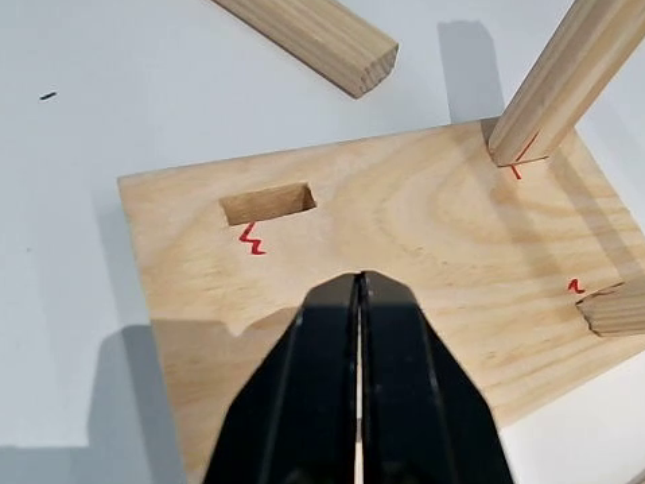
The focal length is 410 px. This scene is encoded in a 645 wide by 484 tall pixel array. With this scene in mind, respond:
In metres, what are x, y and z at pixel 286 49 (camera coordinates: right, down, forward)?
(-0.019, -0.107, 0.234)

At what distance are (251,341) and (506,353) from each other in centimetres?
10.0

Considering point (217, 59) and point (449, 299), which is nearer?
point (449, 299)

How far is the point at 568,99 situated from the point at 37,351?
0.230m

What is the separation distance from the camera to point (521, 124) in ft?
0.609

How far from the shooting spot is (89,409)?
0.468 feet

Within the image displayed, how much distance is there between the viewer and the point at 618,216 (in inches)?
7.93

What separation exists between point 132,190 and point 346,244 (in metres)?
0.081

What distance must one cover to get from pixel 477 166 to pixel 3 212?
0.200 m

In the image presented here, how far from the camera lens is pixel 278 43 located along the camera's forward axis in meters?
0.236

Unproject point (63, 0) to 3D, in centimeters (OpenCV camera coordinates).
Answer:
(-12.6, -11.8, 21.8)

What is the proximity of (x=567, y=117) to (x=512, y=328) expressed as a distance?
10.3 centimetres

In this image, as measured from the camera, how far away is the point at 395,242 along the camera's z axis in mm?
170

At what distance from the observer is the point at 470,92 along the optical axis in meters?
0.254

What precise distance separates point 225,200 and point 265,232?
0.80 inches

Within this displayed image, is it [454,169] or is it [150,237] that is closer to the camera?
[150,237]

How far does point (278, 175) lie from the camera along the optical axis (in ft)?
0.566

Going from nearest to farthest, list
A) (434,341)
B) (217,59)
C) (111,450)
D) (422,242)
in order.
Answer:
(434,341), (111,450), (422,242), (217,59)

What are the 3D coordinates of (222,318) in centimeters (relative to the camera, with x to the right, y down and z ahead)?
(-3.4, 2.7, 14.3)

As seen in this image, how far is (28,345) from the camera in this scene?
0.147m

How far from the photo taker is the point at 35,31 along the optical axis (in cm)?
20.5

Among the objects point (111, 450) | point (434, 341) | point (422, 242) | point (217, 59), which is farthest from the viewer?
point (217, 59)

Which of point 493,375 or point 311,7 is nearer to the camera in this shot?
point 493,375
